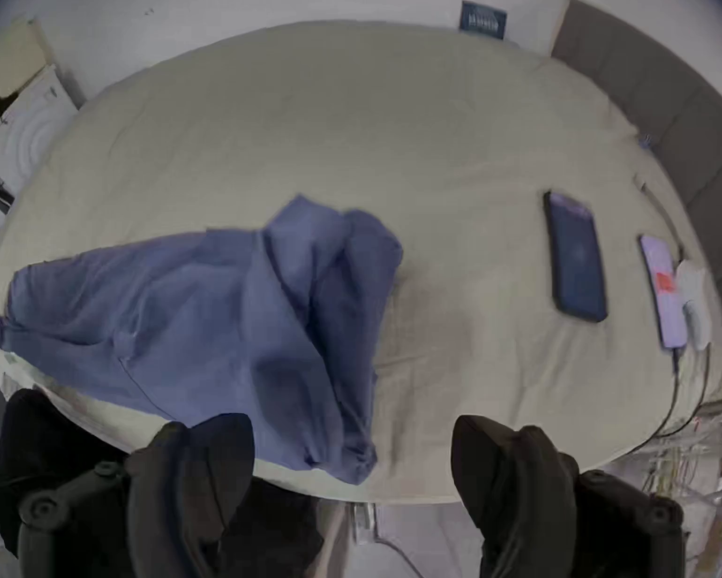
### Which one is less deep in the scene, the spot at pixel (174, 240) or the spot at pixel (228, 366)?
the spot at pixel (228, 366)

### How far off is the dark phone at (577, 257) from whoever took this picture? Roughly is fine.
22cm

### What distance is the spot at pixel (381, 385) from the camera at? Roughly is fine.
18cm

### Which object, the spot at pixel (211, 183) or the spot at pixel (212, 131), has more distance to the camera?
the spot at pixel (212, 131)

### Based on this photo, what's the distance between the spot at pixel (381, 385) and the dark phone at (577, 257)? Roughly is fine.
24cm

